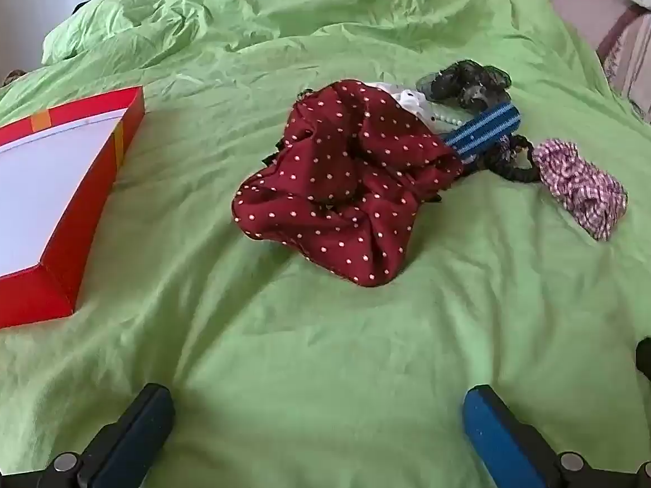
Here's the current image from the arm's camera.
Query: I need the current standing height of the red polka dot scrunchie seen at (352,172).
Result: 5.3 cm.
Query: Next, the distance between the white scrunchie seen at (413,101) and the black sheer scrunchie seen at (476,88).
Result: 11.5 cm.
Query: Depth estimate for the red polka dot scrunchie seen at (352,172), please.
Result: 13.4 cm.
